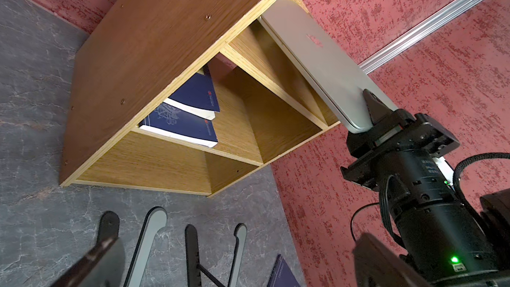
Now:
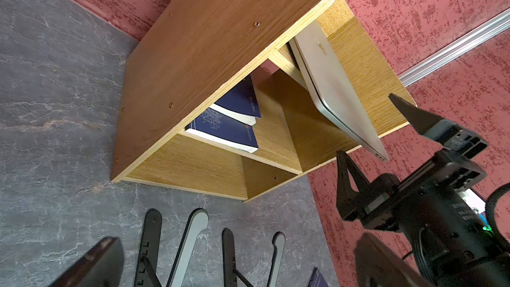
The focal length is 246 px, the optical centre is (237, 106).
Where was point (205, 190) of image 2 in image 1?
[166, 188]
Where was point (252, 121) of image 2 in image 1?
[211, 116]
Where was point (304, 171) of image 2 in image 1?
[265, 163]
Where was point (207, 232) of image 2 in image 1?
[169, 230]
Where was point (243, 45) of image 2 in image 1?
[195, 38]
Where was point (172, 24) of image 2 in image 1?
[125, 17]
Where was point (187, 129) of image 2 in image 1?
[141, 126]
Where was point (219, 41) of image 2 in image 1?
[171, 34]
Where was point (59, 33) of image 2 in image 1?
out of view
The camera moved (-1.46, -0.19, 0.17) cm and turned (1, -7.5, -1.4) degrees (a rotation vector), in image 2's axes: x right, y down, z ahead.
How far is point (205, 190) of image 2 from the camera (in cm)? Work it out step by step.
Same point in image 1: (166, 188)
Lens distortion: small, but non-square pixels can throw off triangulation
Depth ≈ 49.9 cm
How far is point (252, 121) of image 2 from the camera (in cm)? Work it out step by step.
Same point in image 1: (211, 116)
Lens distortion: small
With the camera's turn undone = (211, 116) rotated by (-1, 7.5, 1.4) degrees = (243, 120)
Parallax in x = 243 − 252 = -9 px, too small to triangulate
Depth ≈ 41.0 cm
